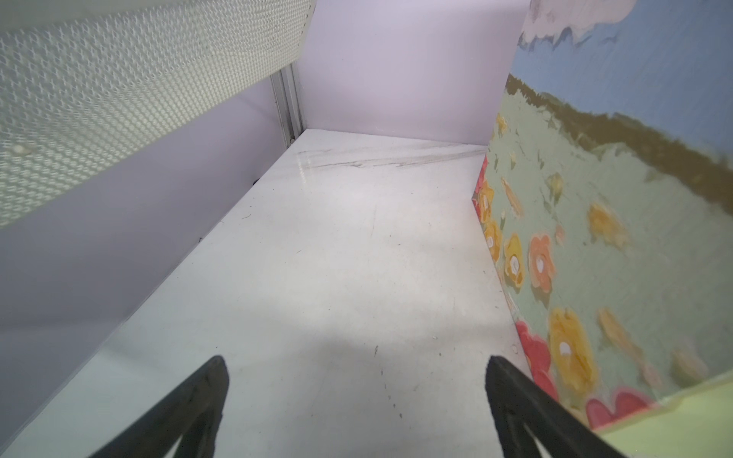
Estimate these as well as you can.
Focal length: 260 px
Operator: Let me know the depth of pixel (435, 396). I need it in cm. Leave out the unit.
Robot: 16.2
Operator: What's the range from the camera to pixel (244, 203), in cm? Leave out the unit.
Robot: 31.3
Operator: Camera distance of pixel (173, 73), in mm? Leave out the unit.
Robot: 120
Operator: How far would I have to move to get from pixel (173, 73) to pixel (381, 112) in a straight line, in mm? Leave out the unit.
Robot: 347
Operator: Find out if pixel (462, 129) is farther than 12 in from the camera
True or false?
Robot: True.
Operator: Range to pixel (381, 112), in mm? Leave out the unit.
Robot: 426
